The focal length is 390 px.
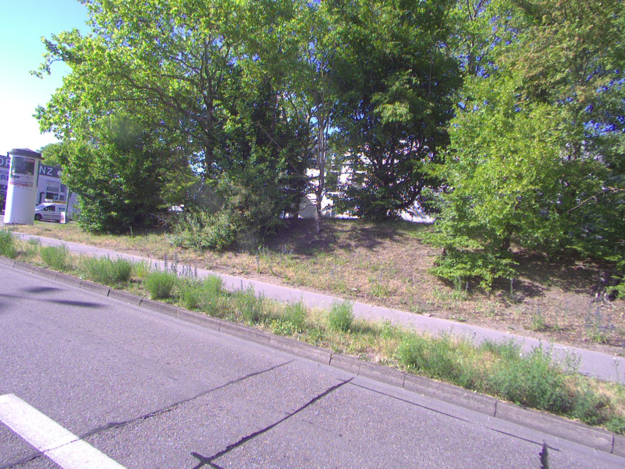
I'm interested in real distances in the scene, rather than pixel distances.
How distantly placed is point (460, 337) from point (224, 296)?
430cm

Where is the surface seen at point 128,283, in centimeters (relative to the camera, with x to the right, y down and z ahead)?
(-391, 99, 794)

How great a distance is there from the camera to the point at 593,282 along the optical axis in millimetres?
9723

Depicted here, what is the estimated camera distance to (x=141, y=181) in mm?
16337

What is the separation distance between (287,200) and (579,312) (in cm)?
977

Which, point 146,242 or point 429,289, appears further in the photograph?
point 146,242

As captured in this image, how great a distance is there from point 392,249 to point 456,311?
3.99 metres

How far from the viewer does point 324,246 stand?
13.5 m

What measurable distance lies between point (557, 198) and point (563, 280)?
2.15m

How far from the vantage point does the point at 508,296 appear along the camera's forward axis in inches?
378

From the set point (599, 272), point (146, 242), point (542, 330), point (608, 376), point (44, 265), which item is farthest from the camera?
point (146, 242)

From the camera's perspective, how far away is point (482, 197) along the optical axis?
35.7 ft

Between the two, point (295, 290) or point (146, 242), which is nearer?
point (295, 290)

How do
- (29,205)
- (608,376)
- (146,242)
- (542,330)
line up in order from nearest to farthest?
(608,376), (542,330), (146,242), (29,205)

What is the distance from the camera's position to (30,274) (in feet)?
29.6

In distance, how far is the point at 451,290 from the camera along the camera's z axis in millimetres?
10033

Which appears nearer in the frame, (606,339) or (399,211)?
(606,339)

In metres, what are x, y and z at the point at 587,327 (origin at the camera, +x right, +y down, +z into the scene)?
(5.25, 1.72, 7.63)

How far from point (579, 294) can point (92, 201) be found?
1765 centimetres

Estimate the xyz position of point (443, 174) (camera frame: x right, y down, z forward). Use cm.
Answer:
(384, -171, 1168)

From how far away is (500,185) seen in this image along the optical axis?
9913 millimetres

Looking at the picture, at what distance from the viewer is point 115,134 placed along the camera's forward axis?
17004mm

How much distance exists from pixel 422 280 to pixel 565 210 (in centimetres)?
385
